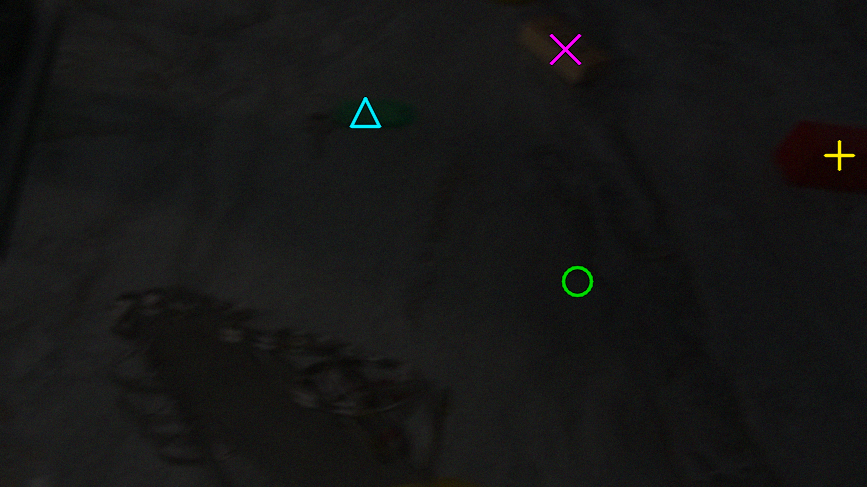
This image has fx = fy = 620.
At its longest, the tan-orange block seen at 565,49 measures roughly 0.063 meters.
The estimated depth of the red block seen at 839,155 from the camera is 0.365 meters.
